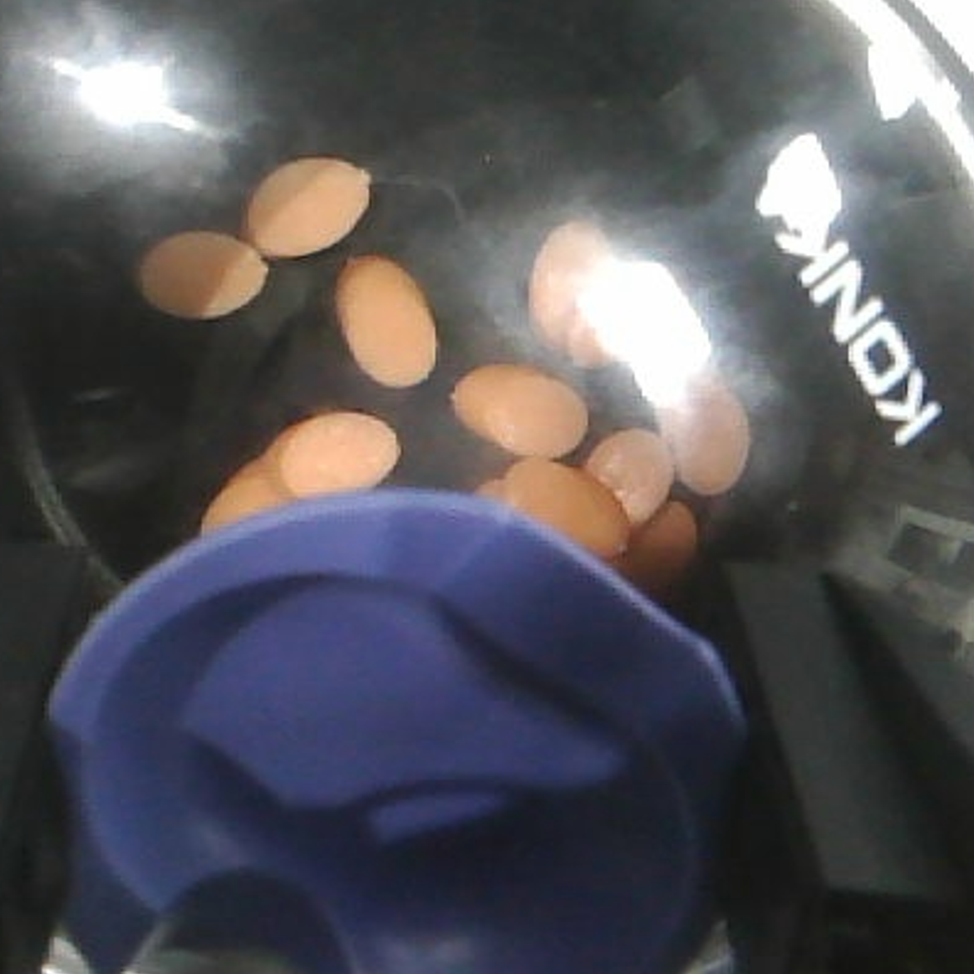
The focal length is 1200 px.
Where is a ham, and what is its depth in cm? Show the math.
Position in the image: (384, 316)
Edge pixels: (369, 257), (402, 388)
Size in the image = √((402 − 369)² + (388 − 257)²) = 135 px
True size ≈ 2.7 cm
Distance from the camera = focal length × true size ÷ size in the image = 1200 × 2.7 ÷ 135 = 24.0 cm
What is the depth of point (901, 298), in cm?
17.7
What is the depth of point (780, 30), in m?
0.169
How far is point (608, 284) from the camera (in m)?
0.224
